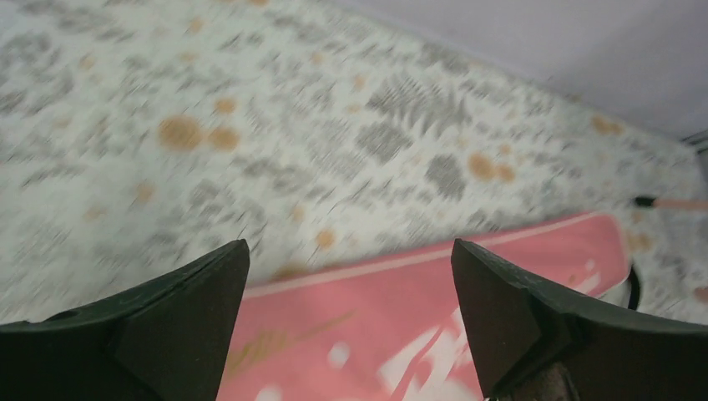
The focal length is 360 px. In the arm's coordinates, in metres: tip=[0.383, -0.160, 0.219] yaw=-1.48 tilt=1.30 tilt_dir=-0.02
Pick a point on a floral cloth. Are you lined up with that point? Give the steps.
Floral cloth: pixel (214, 121)
Spot straight below the gripper: (276, 302)
Gap right in the image ≈ -0.072 m
Gap up in the image ≈ 0.179 m
Image right, in the arm's axes = (cos(yaw), sin(yaw)) = (cos(-1.48), sin(-1.48)) = (0.091, -0.996)
Image up, in the arm's axes = (-sin(yaw), cos(yaw)) = (0.996, 0.091)
Move = gap right * image right + gap up * image up = -0.072 * (0.091, -0.996) + 0.179 * (0.996, 0.091) = (0.172, 0.088) m
Target = tip + move = (0.383, -0.160) + (0.172, 0.088) = (0.555, -0.072) m
Length of the move = sqrt(0.172^2 + 0.088^2) = 0.193 m
Lined up (within 0.02 m)? 0.193 >= 0.02, so no
